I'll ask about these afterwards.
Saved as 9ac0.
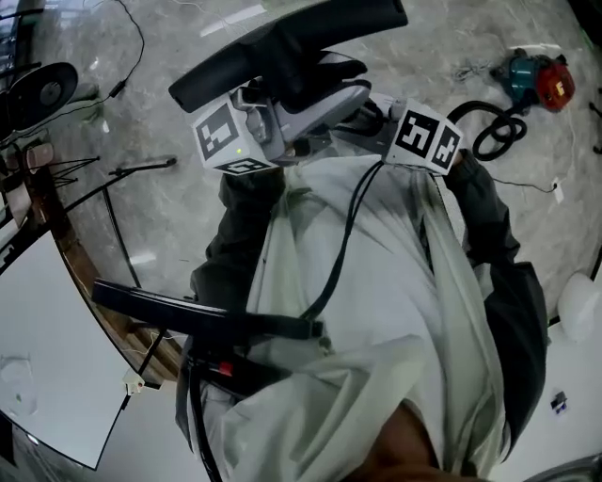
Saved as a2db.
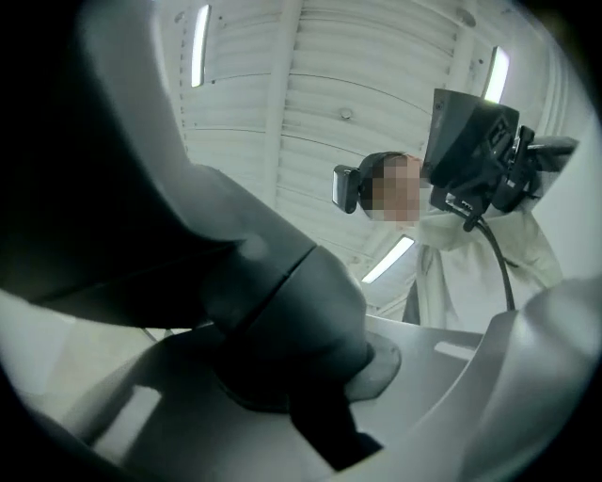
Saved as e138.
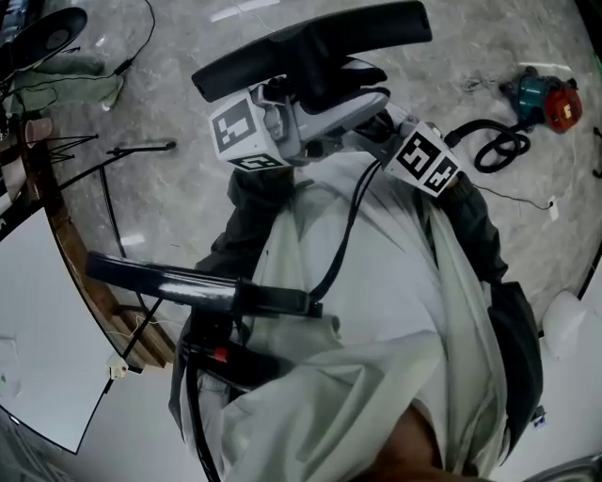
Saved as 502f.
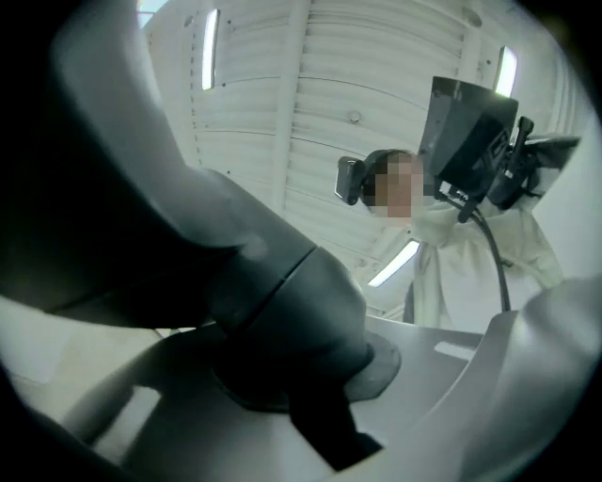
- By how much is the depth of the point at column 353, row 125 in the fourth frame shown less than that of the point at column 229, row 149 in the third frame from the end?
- 0.58 m
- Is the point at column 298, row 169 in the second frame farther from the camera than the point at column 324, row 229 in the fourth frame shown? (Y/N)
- N
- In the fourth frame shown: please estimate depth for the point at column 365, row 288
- about 2.82 m
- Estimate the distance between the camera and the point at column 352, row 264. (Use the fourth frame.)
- about 2.55 m
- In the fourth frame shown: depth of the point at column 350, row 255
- about 2.44 m
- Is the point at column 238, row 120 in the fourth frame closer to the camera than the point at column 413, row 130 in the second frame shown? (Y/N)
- N
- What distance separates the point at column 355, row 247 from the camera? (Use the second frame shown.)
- about 2.32 m
